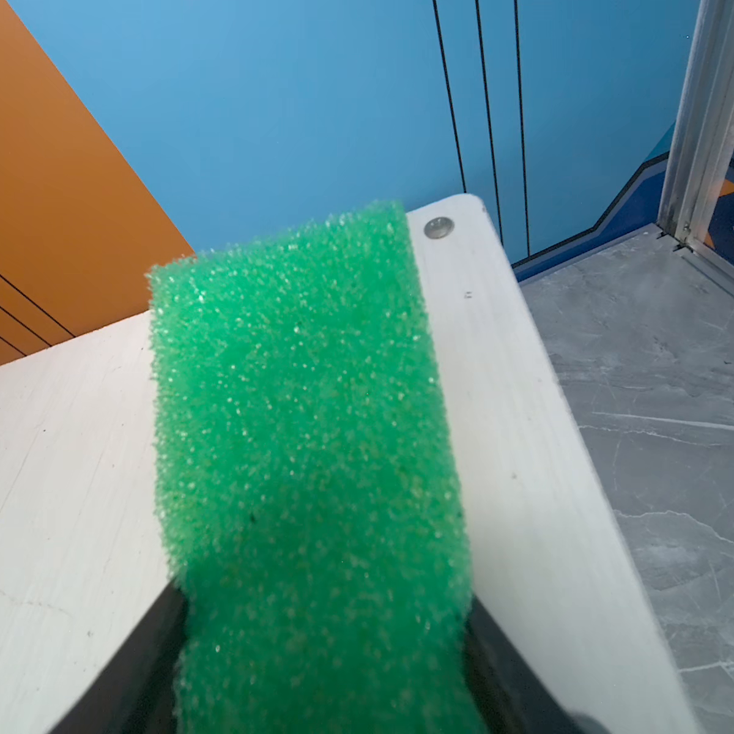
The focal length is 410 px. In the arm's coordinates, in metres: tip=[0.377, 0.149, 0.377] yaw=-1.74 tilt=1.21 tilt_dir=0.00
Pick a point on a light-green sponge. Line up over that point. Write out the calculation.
Light-green sponge: at (310, 511)
Going straight down, the gripper lands at: (318, 591)
Error right in the picture: about 0.006 m
Error up in the picture: about 0.010 m
Picture right, in the arm's axes = (cos(yaw), sin(yaw)) = (cos(-1.74), sin(-1.74)) = (-0.168, -0.986)
Picture up, in the arm's axes = (-sin(yaw), cos(yaw)) = (0.986, -0.168)
Move = error right * picture right + error up * picture up = 0.006 * (-0.168, -0.986) + 0.010 * (0.986, -0.168) = (0.009, -0.008) m
Target = tip + move = (0.377, 0.149) + (0.009, -0.008) = (0.386, 0.141) m
Distance to move = sqrt(0.009^2 + (-0.008)^2) = 0.012 m
Lined up already (within 0.02 m)? 0.012 < 0.02, so yes
